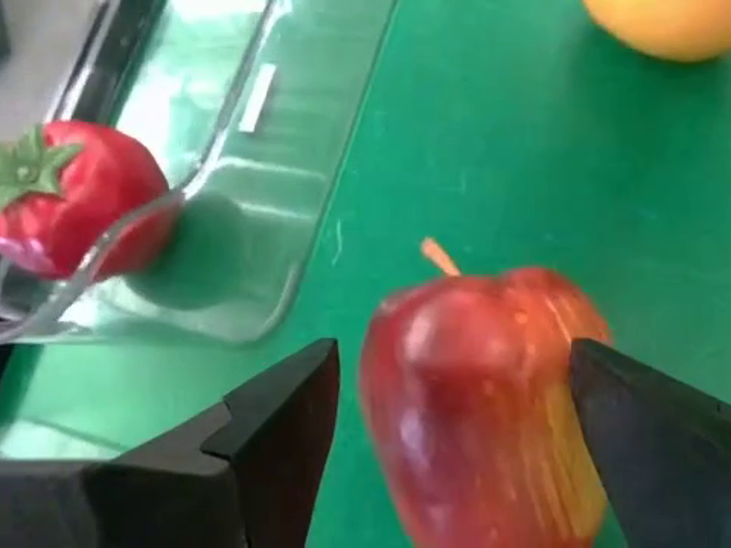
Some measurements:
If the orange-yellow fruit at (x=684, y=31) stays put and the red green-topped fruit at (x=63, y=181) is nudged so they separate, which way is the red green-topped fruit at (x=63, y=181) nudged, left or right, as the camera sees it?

left

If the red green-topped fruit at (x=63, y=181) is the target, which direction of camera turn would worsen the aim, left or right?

right

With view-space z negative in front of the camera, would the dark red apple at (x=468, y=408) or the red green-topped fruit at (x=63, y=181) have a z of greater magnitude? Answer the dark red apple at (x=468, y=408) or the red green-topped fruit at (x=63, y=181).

the red green-topped fruit

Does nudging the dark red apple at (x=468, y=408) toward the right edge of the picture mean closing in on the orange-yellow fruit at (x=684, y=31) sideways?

yes

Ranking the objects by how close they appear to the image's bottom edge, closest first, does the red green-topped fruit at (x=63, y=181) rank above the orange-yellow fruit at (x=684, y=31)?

yes

